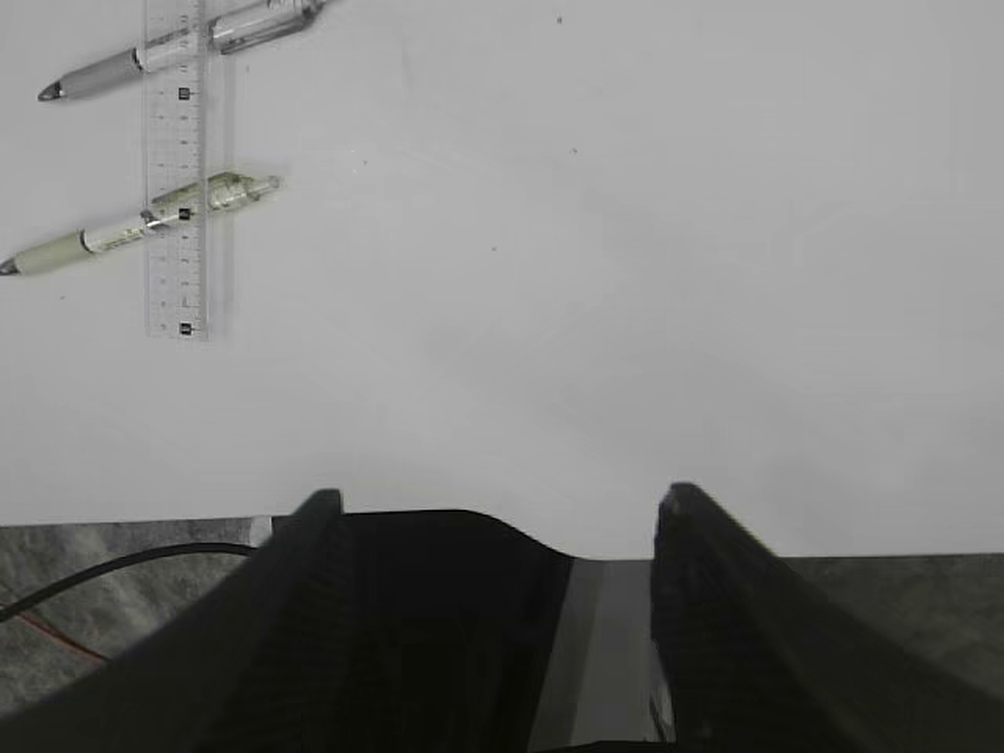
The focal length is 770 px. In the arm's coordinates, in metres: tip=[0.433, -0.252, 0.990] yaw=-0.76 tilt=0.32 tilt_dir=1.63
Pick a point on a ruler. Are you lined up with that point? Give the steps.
Ruler: at (173, 90)
Spot straight below the gripper: (604, 308)
Error right in the image ~ -0.185 m
Error up in the image ~ 0.087 m
Image right, in the arm's axes = (cos(yaw), sin(yaw)) = (cos(-0.76), sin(-0.76)) = (0.725, -0.689)
Image up, in the arm's axes = (-sin(yaw), cos(yaw)) = (0.689, 0.725)
Move = error right * image right + error up * image up = -0.185 * (0.725, -0.689) + 0.087 * (0.689, 0.725) = (-0.074, 0.191) m
Goal = tip + move = (0.433, -0.252) + (-0.074, 0.191) = (0.359, -0.061) m
Distance to move = sqrt((-0.074)**2 + 0.191**2) = 0.205 m
Lined up (within 0.02 m)? 0.205 >= 0.02, so no
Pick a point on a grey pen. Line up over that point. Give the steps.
Grey pen: at (228, 30)
Spot straight below the gripper: (604, 308)
Error right in the image ~ -0.161 m
Error up in the image ~ 0.112 m
Image right, in the arm's axes = (cos(yaw), sin(yaw)) = (cos(-0.76), sin(-0.76)) = (0.725, -0.689)
Image up, in the arm's axes = (-sin(yaw), cos(yaw)) = (0.689, 0.725)
Move = error right * image right + error up * image up = -0.161 * (0.725, -0.689) + 0.112 * (0.689, 0.725) = (-0.040, 0.192) m
Goal = tip + move = (0.433, -0.252) + (-0.040, 0.192) = (0.393, -0.060) m
Distance to move = sqrt((-0.040)**2 + 0.192**2) = 0.196 m
Already lined up (within 0.02 m)? 0.196 >= 0.02, so no
